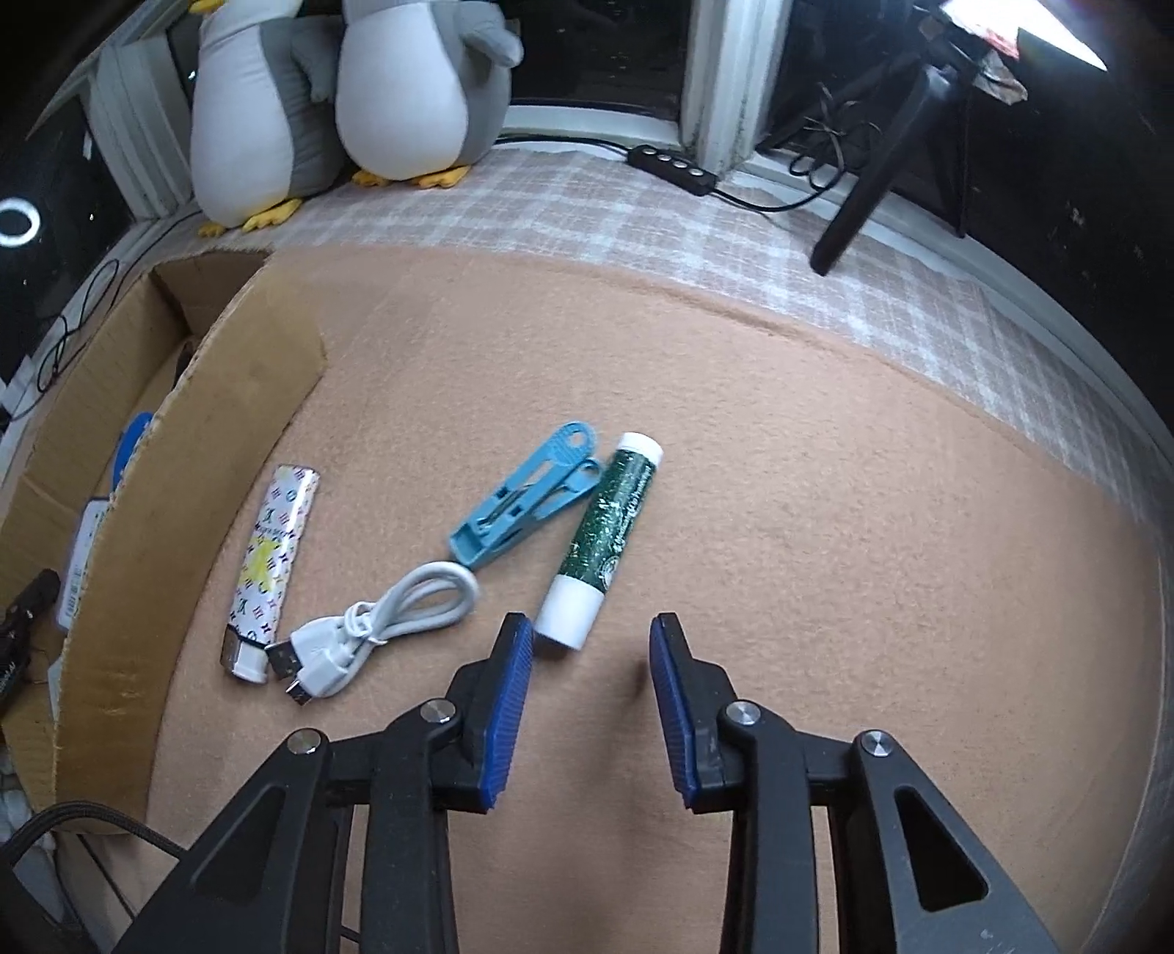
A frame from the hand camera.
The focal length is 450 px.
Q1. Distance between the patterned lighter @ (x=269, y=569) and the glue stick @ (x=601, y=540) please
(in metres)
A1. Approx. 0.118 m

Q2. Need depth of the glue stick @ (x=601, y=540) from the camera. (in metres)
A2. Approx. 0.132 m

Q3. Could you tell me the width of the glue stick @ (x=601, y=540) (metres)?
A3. Approx. 0.015 m

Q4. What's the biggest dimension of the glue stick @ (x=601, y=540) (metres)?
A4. Approx. 0.076 m

